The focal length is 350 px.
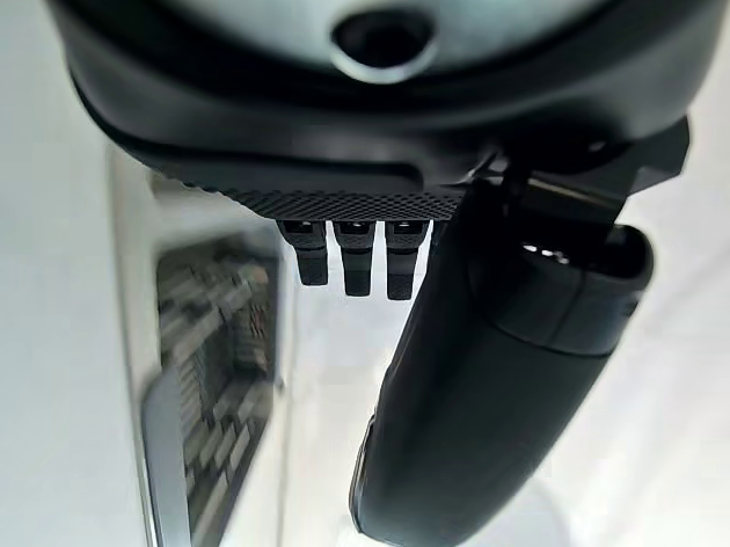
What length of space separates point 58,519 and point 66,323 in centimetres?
8.7

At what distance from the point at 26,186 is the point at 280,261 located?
0.385 meters

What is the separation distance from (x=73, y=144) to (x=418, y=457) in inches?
6.61

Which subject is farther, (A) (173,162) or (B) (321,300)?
(B) (321,300)

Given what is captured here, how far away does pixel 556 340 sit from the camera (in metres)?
0.060

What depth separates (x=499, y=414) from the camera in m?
0.068

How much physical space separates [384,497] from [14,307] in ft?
0.464

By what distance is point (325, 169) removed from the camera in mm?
66

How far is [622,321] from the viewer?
5.8 cm

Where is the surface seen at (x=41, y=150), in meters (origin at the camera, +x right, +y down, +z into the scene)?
(-0.115, -0.044, 0.132)

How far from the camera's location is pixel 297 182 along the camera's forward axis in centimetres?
7.0

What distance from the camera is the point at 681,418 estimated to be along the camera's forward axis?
615mm

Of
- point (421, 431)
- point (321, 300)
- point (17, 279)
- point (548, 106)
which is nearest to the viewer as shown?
point (548, 106)

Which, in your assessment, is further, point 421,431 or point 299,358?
point 299,358

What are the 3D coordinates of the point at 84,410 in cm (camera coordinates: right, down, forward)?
(-12.5, 6.2, 16.1)

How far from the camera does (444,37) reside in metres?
0.047

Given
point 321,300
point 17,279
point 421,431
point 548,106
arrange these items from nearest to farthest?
point 548,106
point 421,431
point 17,279
point 321,300

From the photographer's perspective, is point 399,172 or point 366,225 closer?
point 399,172

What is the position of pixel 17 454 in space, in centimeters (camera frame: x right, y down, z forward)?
(-13.0, 6.8, 13.3)

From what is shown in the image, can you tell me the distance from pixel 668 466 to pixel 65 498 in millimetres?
902

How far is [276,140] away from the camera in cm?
6.1

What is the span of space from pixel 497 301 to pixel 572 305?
1.2cm

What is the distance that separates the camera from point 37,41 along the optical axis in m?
0.124
